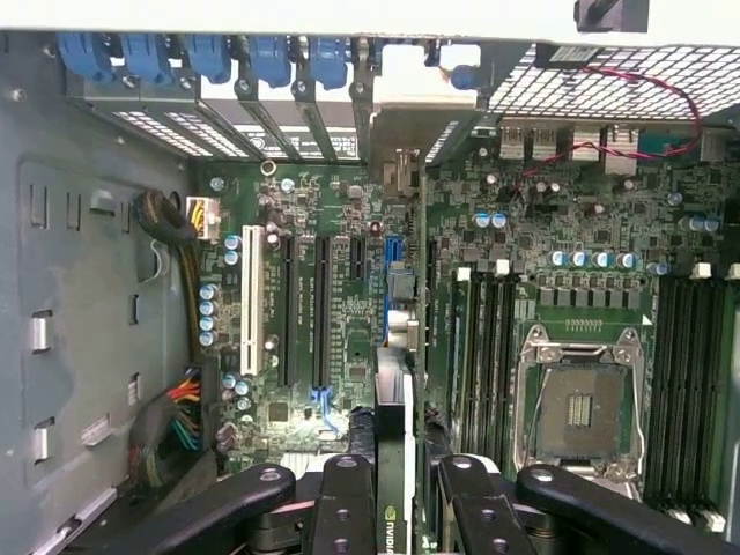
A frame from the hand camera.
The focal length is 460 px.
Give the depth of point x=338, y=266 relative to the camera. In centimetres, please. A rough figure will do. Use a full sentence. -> The depth of point x=338, y=266 is 27 centimetres.
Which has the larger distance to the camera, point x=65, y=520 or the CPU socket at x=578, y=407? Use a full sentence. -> As for point x=65, y=520 and the CPU socket at x=578, y=407, the farther away is the CPU socket at x=578, y=407.
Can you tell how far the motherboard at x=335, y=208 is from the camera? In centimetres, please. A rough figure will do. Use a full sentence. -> The estimated depth of the motherboard at x=335, y=208 from the camera is 27 centimetres.
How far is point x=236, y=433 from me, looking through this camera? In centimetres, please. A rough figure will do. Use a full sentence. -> Seen from the camera, point x=236, y=433 lies at a depth of 28 centimetres.
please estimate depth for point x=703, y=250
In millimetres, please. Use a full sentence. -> The depth of point x=703, y=250 is 268 millimetres.
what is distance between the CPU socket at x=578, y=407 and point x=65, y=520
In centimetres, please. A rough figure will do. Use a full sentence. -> Measured point to point, the CPU socket at x=578, y=407 and point x=65, y=520 are 26 centimetres apart.
